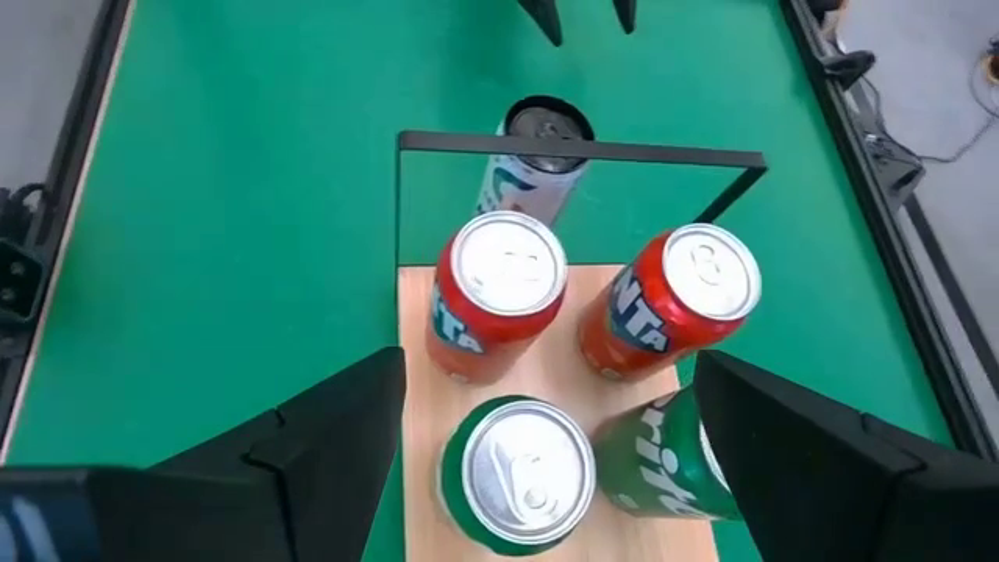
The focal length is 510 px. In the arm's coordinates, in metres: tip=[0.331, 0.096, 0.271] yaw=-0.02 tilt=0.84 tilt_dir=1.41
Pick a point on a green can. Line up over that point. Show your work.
Green can: at (515, 469)
Going straight down, the gripper lands at: (491, 446)
Gap right in the picture ~ 0.010 m
Gap up in the picture ~ -0.008 m
Picture right, in the arm's axes = (cos(yaw), sin(yaw)) = (cos(-0.02), sin(-0.02)) = (1.000, -0.020)
Picture up, in the arm's axes = (-sin(yaw), cos(yaw)) = (0.020, 1.000)
Move = gap right * picture right + gap up * picture up = 0.010 * (1.000, -0.020) + (-0.008) * (0.020, 1.000) = (0.010, -0.008) m
New position = tip + move = (0.331, 0.096) + (0.010, -0.008) = (0.341, 0.088) m
Distance to move = sqrt(0.010**2 + (-0.008)**2) = 0.013 m
Already lined up (within 0.02 m)? 0.013 < 0.02, so yes
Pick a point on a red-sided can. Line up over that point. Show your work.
Red-sided can: at (678, 298)
Going straight down, the gripper lands at: (491, 446)
Gap right in the picture ~ 0.092 m
Gap up in the picture ~ 0.074 m
Picture right, in the arm's axes = (cos(yaw), sin(yaw)) = (cos(-0.02), sin(-0.02)) = (1.000, -0.020)
Picture up, in the arm's axes = (-sin(yaw), cos(yaw)) = (0.020, 1.000)
Move = gap right * picture right + gap up * picture up = 0.092 * (1.000, -0.020) + 0.074 * (0.020, 1.000) = (0.093, 0.072) m
New position = tip + move = (0.331, 0.096) + (0.093, 0.072) = (0.424, 0.168) m
Distance to move = sqrt(0.093**2 + 0.072**2) = 0.118 m
Already lined up (within 0.02 m)? 0.118 >= 0.02, so no
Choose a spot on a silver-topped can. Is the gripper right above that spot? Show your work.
Silver-topped can: at (528, 181)
Going straight down, the gripper lands at: (491, 446)
Gap right in the picture ~ 0.021 m
Gap up in the picture ~ 0.147 m
Picture right, in the arm's axes = (cos(yaw), sin(yaw)) = (cos(-0.02), sin(-0.02)) = (1.000, -0.020)
Picture up, in the arm's axes = (-sin(yaw), cos(yaw)) = (0.020, 1.000)
Move = gap right * picture right + gap up * picture up = 0.021 * (1.000, -0.020) + 0.147 * (0.020, 1.000) = (0.024, 0.147) m
New position = tip + move = (0.331, 0.096) + (0.024, 0.147) = (0.355, 0.243) m
Distance to move = sqrt(0.024**2 + 0.147**2) = 0.149 m
Lined up (within 0.02 m)? 0.149 >= 0.02, so no
